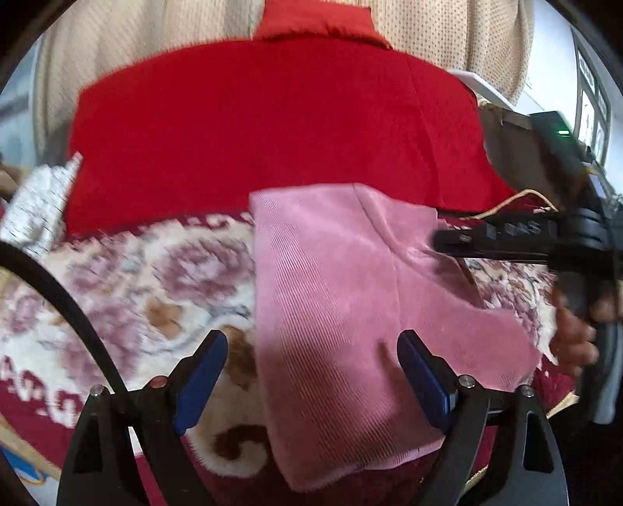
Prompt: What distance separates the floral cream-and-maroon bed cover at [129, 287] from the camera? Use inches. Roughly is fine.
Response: About 10 inches from the camera.

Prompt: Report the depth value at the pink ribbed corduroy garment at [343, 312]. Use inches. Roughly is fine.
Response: 6 inches or so.

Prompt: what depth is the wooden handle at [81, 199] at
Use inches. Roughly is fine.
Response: The camera can't see the wooden handle from here.

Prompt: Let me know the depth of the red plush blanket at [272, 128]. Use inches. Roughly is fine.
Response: Estimated at 19 inches.

